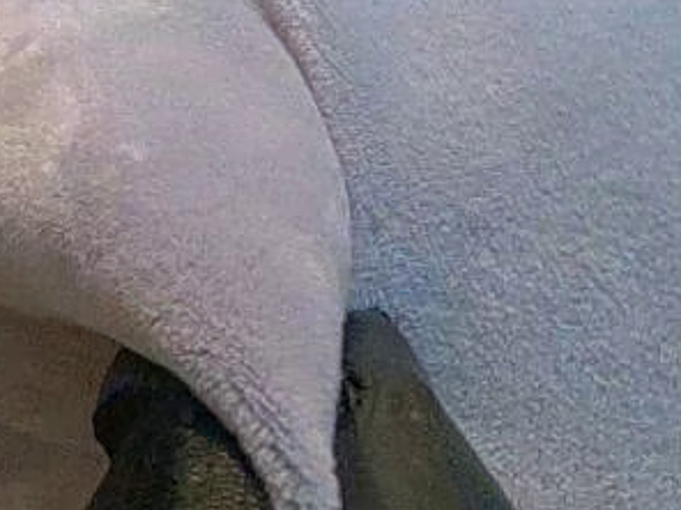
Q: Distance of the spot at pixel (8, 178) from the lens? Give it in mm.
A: 80 mm
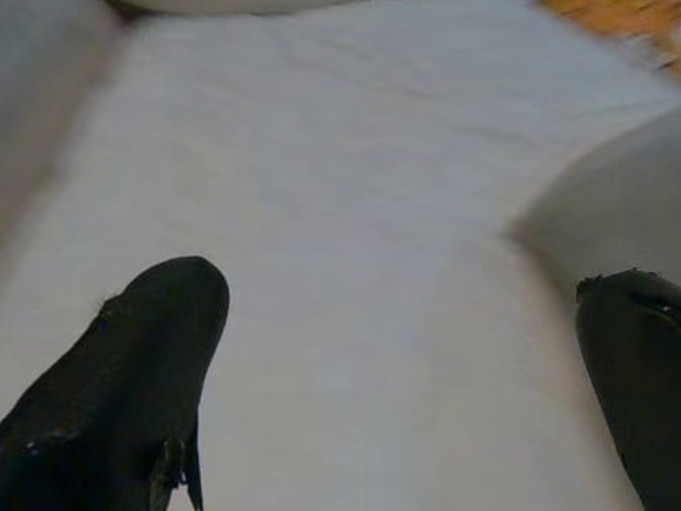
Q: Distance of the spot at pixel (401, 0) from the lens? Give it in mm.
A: 949 mm
